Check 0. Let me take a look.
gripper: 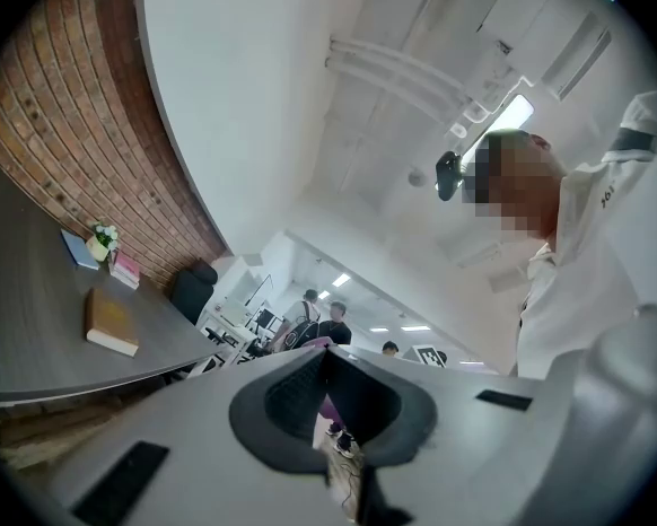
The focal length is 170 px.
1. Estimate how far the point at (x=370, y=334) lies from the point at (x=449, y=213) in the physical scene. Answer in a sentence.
Measured in 3D, the distance from the point at (x=449, y=213) to the point at (x=370, y=334) is 4.97m.
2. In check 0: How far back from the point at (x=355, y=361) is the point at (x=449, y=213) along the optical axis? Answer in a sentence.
The front-to-back separation from the point at (x=355, y=361) back to the point at (x=449, y=213) is 1.94m.
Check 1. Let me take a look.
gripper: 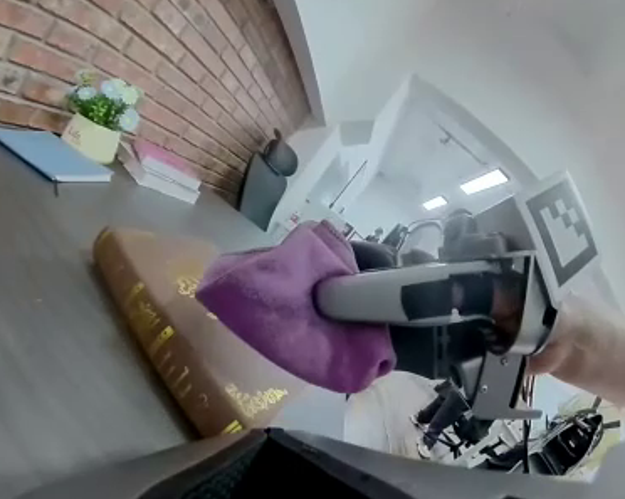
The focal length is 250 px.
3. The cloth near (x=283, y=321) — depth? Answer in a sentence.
From where the picture was taken, the cloth near (x=283, y=321) is about 0.14m away.
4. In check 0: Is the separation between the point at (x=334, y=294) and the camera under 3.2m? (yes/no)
no
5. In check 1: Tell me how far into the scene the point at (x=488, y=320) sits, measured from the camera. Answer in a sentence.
From the look of it, the point at (x=488, y=320) is 0.15m from the camera.
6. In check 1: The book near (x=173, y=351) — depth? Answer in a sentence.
From the lens, the book near (x=173, y=351) is about 0.14m away.
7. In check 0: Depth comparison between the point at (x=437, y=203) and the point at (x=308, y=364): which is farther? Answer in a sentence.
Checking the point at (x=437, y=203) against the point at (x=308, y=364), the farther from the camera turns out to be the point at (x=437, y=203).
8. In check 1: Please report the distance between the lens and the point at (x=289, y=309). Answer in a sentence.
The distance between the lens and the point at (x=289, y=309) is 0.14m.
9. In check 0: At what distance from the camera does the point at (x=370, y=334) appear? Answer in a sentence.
The point at (x=370, y=334) lies at roughly 5.79m from the camera.
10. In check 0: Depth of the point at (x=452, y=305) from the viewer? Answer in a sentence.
The photo places the point at (x=452, y=305) at a depth of 2.47m.
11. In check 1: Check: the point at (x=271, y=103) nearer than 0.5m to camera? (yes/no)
no
